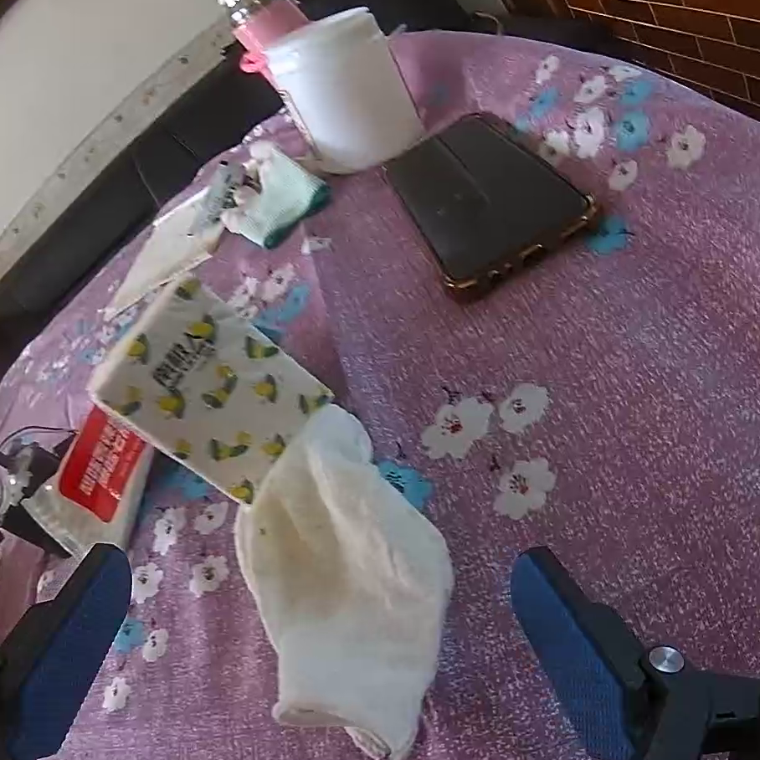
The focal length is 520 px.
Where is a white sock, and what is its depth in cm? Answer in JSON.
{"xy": [354, 591], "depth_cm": 14.1}
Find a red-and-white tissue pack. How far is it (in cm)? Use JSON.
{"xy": [99, 478], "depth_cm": 25.7}
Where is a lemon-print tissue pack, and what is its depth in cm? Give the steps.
Pixel: (216, 390)
Opposite edges: (161, 450), (259, 329)
Size in pixels = sqrt((259 - 161)^2 + (450 - 329)^2) = 156 px
Actual size: about 5.3 cm
Distance = focal length * actual size / size in pixels = 520 * 5.3 / 156 = 17.7 cm
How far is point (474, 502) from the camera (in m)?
0.152
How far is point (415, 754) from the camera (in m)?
0.113
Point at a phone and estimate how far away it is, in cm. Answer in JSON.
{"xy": [488, 202], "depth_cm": 22.2}
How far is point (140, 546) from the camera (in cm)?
24.5
